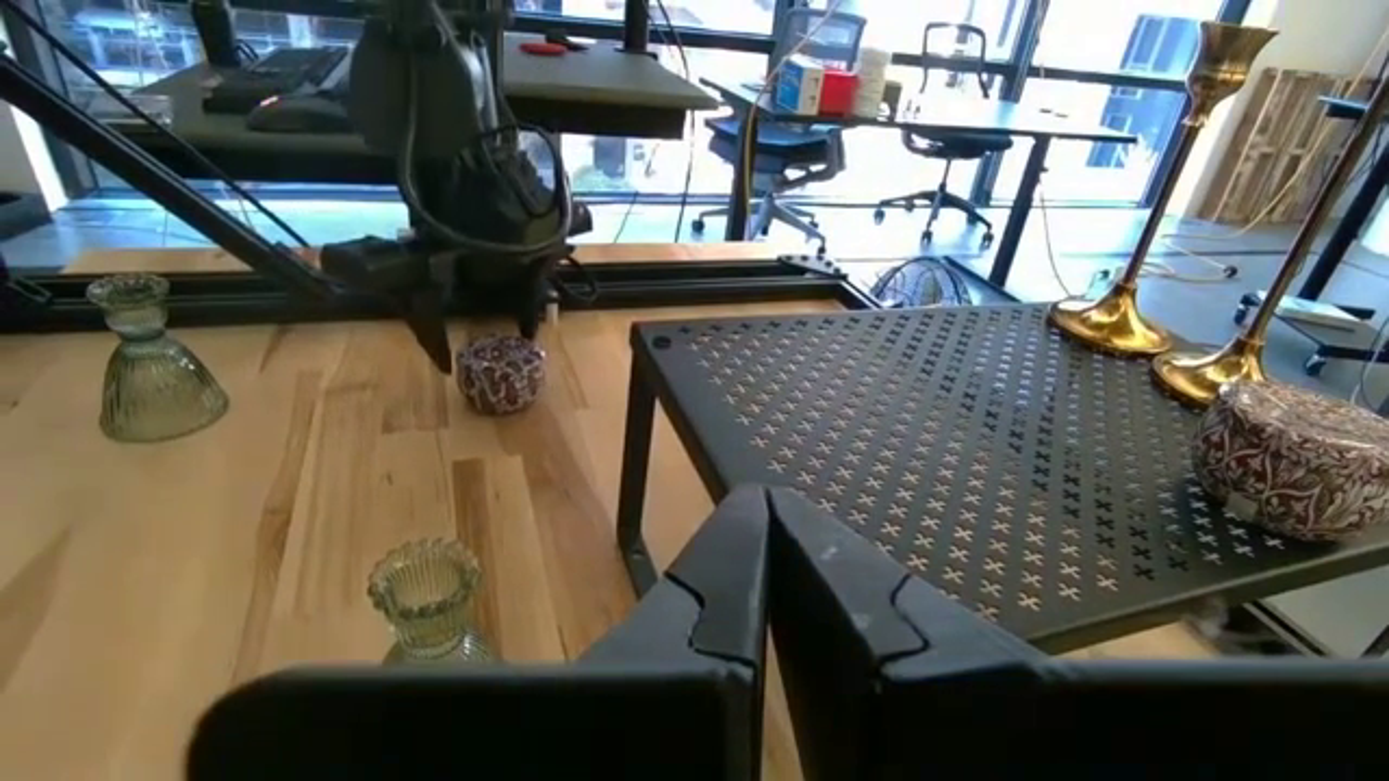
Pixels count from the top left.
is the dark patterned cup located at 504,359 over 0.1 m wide No
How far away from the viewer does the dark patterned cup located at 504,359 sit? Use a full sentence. Relative to the camera, the dark patterned cup located at 504,359 sits at a depth of 0.492 m.
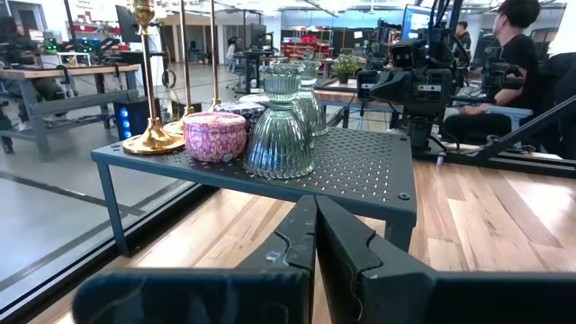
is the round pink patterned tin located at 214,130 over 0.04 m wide Yes
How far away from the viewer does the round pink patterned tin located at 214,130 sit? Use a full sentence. Relative to the camera, the round pink patterned tin located at 214,130 sits at a depth of 0.266 m.
